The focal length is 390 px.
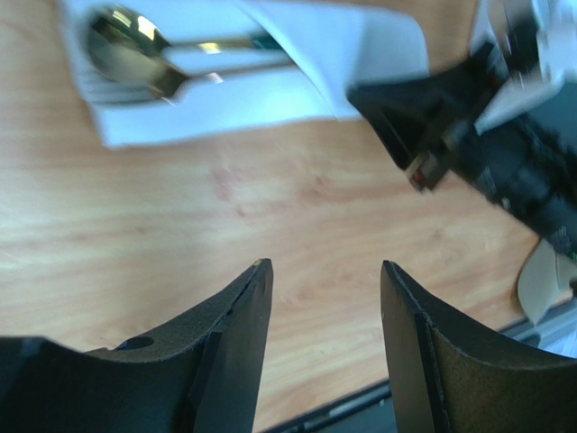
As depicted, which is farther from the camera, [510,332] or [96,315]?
[510,332]

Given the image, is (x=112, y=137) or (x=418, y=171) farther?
(x=418, y=171)

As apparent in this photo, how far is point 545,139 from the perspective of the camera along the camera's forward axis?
22.6 cm

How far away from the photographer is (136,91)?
0.808 feet

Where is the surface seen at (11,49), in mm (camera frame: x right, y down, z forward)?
(-151, -92, 230)

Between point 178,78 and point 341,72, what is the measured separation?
0.406 ft

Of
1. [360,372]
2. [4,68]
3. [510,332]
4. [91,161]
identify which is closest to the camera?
[4,68]

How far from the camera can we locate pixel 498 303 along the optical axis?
0.597 m

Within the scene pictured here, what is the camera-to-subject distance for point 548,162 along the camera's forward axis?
22.1cm

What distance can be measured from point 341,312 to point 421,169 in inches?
8.23

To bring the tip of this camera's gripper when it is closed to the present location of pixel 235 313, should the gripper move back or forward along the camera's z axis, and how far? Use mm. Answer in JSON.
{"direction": "back", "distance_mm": 55}

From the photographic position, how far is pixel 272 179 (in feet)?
1.089

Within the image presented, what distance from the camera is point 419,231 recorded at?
44.4cm

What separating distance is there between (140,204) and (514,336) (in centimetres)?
68.3

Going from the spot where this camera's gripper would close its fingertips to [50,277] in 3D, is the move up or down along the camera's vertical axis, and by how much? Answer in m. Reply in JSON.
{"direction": "down", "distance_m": 0.021}

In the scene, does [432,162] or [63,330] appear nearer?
[432,162]

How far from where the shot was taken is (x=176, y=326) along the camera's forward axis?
0.088 metres

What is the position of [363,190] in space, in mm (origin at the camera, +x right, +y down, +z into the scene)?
(76, -26, 383)

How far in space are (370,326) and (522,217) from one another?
26.2cm

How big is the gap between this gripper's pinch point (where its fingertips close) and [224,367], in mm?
73

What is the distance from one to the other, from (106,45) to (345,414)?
47.5cm

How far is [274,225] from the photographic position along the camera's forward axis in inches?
13.71

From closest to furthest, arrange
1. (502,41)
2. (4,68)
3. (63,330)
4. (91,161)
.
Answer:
(502,41)
(4,68)
(91,161)
(63,330)

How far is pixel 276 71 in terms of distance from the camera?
28.3 cm

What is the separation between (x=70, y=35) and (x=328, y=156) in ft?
0.666

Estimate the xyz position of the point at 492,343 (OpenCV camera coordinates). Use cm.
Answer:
(4.0, 2.5, 7.1)

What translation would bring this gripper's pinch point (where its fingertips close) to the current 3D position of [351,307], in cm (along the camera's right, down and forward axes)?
(5.6, 8.2, 28.2)
